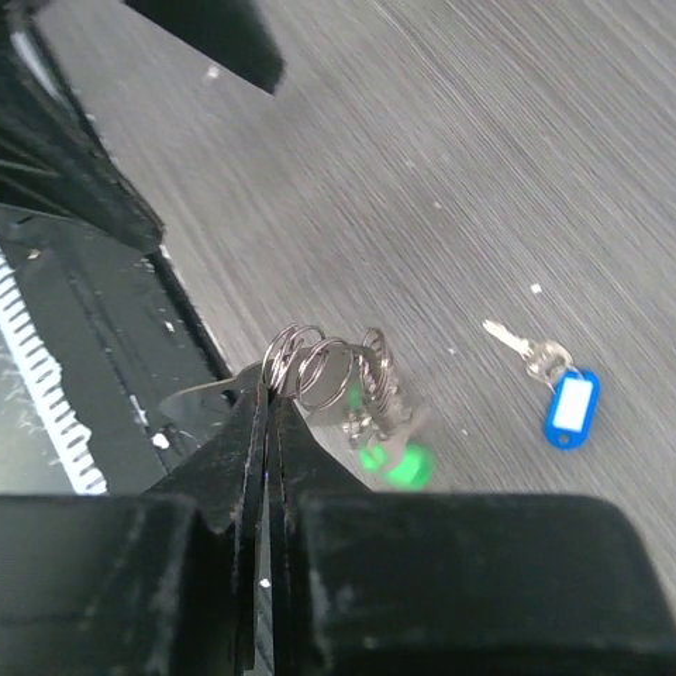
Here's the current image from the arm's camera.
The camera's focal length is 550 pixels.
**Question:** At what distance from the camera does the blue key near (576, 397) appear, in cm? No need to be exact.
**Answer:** The blue key near (576, 397) sits about 30 centimeters away.

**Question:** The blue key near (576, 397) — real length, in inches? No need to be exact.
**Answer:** Roughly 2 inches at its longest.

